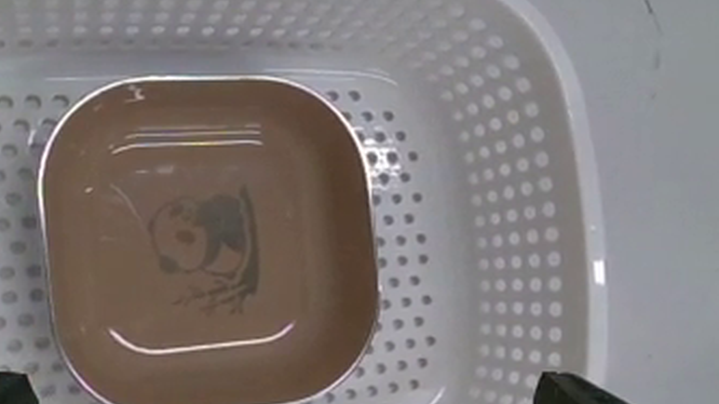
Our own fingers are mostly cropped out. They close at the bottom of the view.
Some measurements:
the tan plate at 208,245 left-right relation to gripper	left
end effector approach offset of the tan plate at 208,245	177 mm
